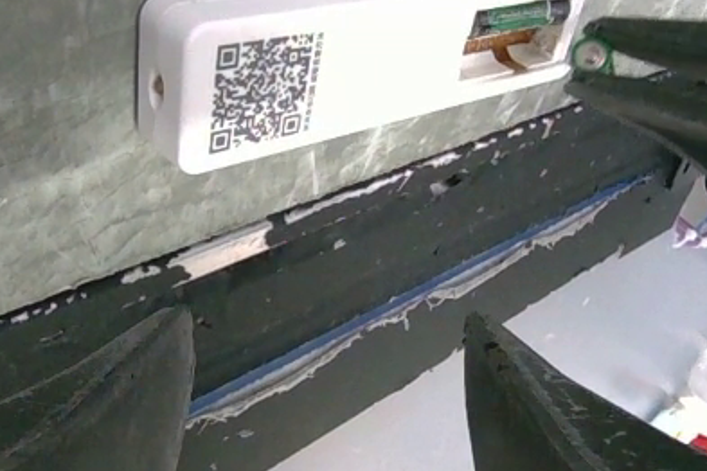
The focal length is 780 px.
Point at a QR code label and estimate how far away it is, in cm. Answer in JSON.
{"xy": [267, 69], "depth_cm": 16.8}
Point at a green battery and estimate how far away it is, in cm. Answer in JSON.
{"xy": [547, 13], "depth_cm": 23.3}
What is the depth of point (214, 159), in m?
0.172
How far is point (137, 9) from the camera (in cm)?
16.3
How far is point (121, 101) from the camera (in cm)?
17.3
